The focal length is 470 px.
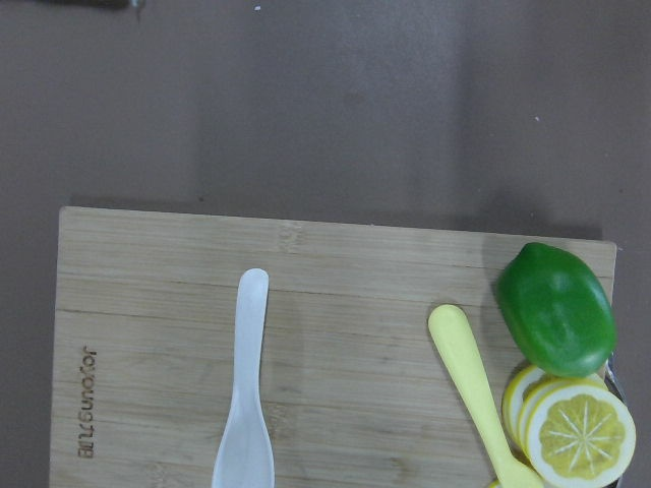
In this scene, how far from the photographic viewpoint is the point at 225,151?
0.29 m

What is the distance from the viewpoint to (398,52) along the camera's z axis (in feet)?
0.93

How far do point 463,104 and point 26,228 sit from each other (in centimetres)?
28.6

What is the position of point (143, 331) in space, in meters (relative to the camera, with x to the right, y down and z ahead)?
(-0.110, 0.054, 0.284)

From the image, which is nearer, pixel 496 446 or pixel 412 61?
pixel 496 446

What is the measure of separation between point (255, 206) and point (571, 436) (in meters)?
0.22

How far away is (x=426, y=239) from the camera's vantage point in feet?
0.89

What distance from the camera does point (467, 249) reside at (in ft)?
0.88

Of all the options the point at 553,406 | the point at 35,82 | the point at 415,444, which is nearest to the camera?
the point at 553,406

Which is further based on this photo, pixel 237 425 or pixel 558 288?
pixel 237 425

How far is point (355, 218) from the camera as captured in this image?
289 mm

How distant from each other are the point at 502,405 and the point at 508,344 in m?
0.04

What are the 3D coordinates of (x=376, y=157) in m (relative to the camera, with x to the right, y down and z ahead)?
(0.031, -0.052, 0.287)

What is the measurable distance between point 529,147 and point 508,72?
4.6 centimetres

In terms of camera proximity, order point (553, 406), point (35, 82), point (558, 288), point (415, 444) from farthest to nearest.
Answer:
point (35, 82) → point (415, 444) → point (553, 406) → point (558, 288)

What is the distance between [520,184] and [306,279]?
139 millimetres

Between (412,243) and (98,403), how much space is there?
0.700ft

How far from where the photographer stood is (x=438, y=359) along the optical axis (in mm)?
271

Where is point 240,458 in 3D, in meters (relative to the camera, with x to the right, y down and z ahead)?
(-0.050, 0.124, 0.271)

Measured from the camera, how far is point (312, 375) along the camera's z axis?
10.93 inches

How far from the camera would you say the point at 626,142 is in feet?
0.91

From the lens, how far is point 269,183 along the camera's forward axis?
0.957 ft

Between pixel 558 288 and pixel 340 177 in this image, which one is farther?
pixel 340 177
